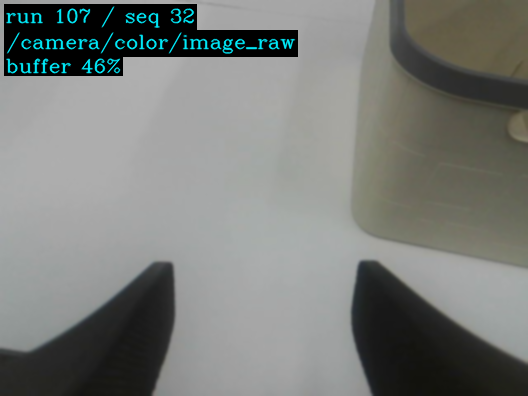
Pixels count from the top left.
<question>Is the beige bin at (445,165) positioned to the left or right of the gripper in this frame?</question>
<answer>Right</answer>
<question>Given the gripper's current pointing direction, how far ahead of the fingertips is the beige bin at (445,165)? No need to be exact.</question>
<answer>18 centimeters</answer>
